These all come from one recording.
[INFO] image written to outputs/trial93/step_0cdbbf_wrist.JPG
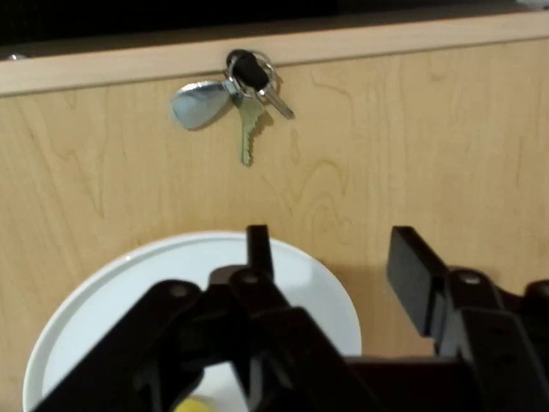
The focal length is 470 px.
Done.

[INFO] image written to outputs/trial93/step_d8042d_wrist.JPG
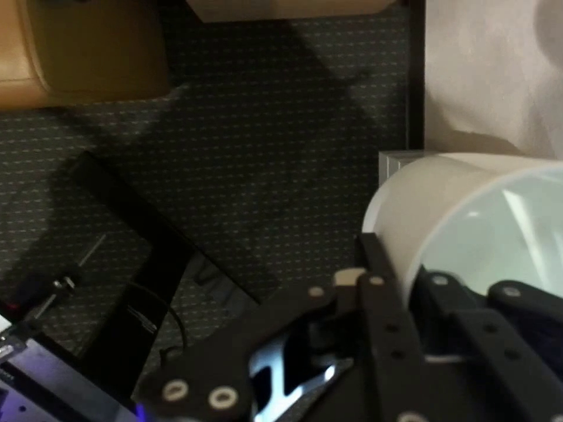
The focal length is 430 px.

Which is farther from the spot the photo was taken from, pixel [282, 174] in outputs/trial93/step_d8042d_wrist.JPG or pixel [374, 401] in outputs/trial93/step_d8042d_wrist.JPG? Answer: pixel [282, 174] in outputs/trial93/step_d8042d_wrist.JPG
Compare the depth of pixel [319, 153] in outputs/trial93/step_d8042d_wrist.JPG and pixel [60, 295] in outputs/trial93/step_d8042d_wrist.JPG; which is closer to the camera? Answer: pixel [60, 295] in outputs/trial93/step_d8042d_wrist.JPG
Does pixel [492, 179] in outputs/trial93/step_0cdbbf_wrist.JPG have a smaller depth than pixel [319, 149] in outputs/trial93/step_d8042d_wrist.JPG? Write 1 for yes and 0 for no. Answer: 1
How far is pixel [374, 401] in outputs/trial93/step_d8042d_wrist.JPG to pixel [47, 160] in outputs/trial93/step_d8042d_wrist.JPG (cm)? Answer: 121.2
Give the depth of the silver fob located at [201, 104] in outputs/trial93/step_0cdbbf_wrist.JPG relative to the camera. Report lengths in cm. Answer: 29.6
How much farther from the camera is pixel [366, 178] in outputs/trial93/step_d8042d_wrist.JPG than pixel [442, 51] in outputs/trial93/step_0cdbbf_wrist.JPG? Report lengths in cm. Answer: 83.6
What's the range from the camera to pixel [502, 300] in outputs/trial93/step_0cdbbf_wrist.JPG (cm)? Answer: 12.2
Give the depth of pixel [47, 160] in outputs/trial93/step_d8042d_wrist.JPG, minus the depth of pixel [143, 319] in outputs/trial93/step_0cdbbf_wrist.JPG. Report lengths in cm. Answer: 101.0
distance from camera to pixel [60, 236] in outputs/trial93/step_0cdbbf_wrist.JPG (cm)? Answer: 30.1
